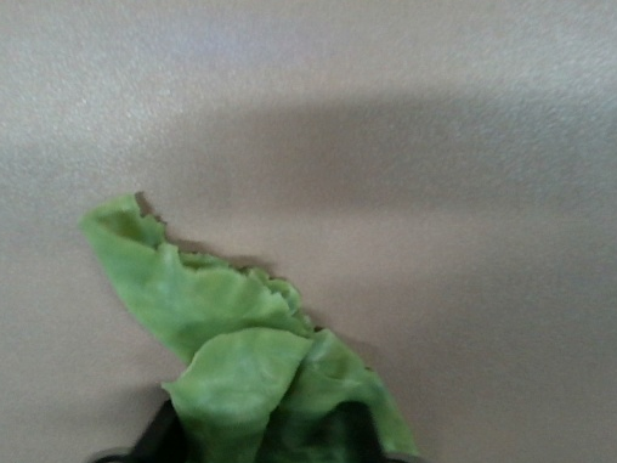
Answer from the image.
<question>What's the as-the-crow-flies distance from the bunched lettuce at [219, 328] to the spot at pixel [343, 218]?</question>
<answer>Around 47 mm.</answer>
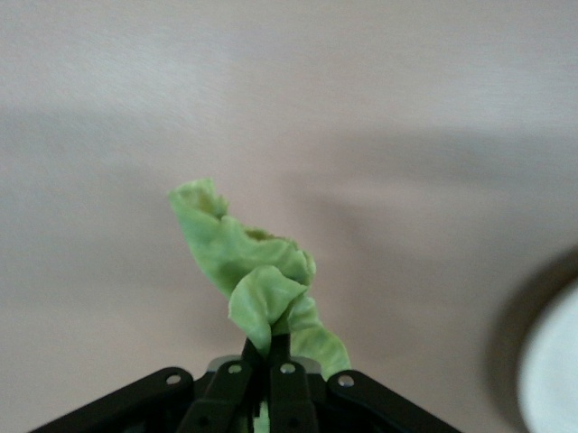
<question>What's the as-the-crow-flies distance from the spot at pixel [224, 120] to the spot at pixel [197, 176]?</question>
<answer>Around 42 mm.</answer>
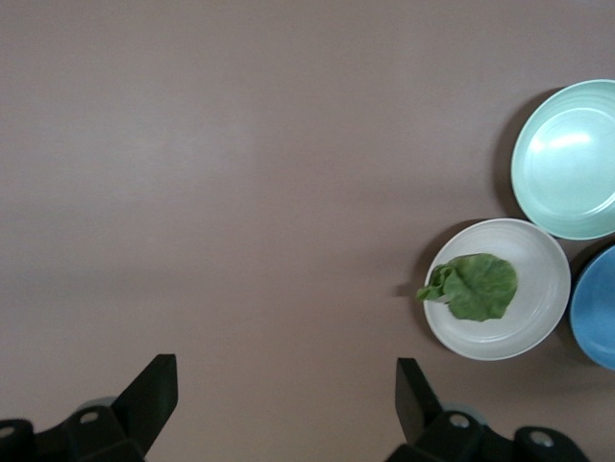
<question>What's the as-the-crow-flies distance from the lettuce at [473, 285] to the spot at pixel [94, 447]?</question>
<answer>Around 488 mm.</answer>
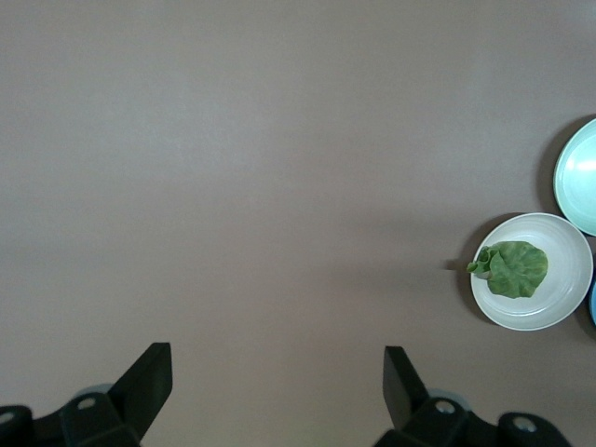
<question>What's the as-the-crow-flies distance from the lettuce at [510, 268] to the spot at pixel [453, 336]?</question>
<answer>Around 150 mm.</answer>
